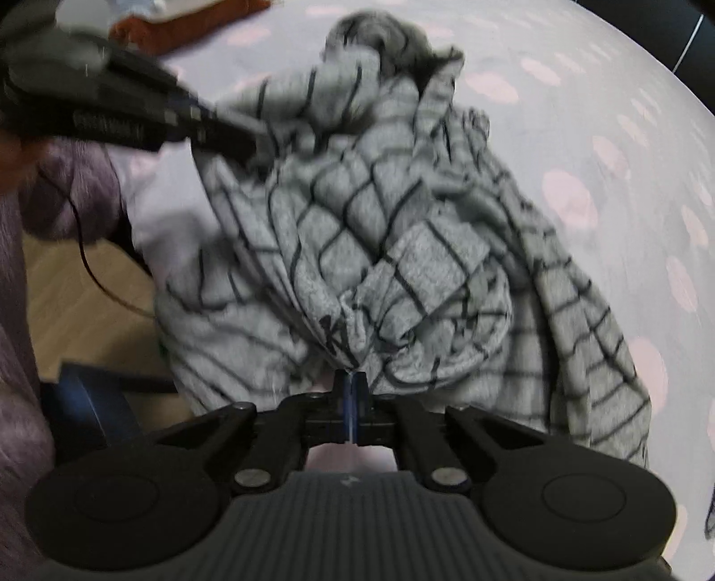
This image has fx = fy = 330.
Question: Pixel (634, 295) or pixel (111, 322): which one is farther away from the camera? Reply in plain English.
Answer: Comparing pixel (634, 295) with pixel (111, 322), the object at greater depth is pixel (111, 322).

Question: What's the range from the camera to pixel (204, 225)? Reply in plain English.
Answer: The depth of pixel (204, 225) is 26 centimeters.

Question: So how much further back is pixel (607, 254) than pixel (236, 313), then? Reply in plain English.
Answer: Compared with pixel (236, 313), pixel (607, 254) is farther from the lens by 5 centimeters.

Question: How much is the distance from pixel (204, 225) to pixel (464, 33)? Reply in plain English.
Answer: The distance separating pixel (204, 225) and pixel (464, 33) is roughly 52 centimeters.

